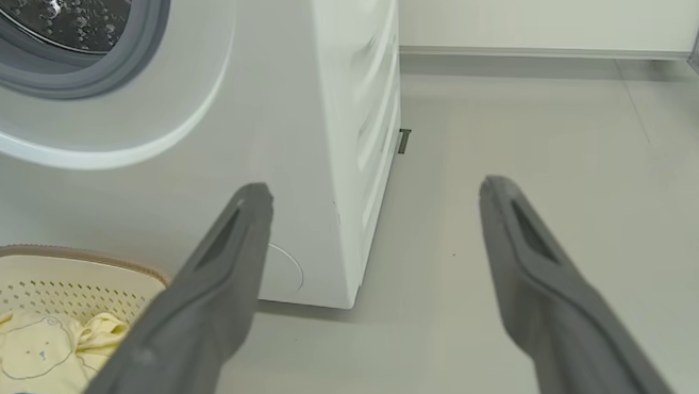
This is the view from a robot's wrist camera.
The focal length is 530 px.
Q1. What's nearer the camera in this picture, the spot at (519, 86) or the spot at (270, 346)?
A1. The spot at (270, 346) is in front.

Q2. Checking: how far is the spot at (33, 295) from my camera right now?
A2. The camera is 0.641 m from the spot at (33, 295).

Q3. please estimate depth for the spot at (75, 190)
A3. 0.607 m or so.

Q4. How far does the spot at (83, 190) lie from the point of view of this shot?
A4. That's 0.603 m.

